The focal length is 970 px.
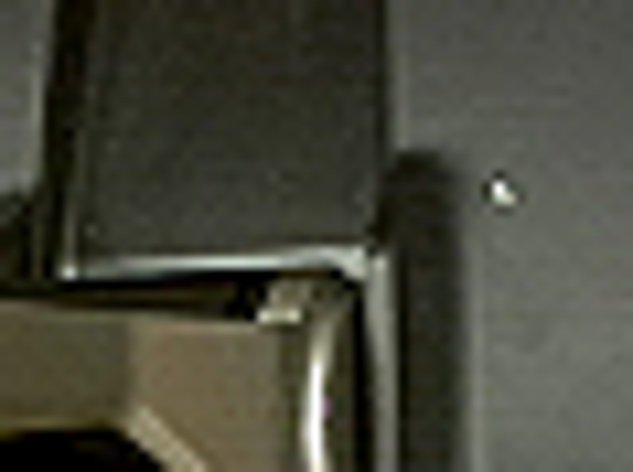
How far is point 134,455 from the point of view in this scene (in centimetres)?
29.2

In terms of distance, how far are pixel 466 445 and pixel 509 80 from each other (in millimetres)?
155

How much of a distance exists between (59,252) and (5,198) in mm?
40

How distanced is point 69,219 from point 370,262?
0.654ft

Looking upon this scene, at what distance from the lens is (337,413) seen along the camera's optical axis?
0.343 meters

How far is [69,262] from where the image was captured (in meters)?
0.494

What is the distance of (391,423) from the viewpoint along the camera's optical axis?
0.367 meters

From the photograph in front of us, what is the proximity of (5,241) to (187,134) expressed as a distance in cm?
10.9

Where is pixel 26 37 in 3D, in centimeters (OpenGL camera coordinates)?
(-15.7, 10.7, -52.1)

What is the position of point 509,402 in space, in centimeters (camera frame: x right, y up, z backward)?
(7.6, -6.6, -38.6)

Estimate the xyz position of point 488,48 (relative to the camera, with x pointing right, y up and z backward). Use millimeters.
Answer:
(73, 80, -428)

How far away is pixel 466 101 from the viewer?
42.5 centimetres

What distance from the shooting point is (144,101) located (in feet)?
1.709

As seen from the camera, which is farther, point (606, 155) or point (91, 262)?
point (91, 262)

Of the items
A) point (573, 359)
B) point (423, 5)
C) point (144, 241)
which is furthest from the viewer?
point (144, 241)

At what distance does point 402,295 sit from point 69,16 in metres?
0.267

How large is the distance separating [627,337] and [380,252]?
102 millimetres

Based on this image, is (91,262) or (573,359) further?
(91,262)

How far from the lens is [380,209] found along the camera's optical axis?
40.6cm

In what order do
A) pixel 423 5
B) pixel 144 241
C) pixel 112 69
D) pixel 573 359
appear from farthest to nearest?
pixel 112 69
pixel 144 241
pixel 423 5
pixel 573 359

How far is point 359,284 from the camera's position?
1.243ft

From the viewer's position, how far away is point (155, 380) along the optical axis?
0.875ft
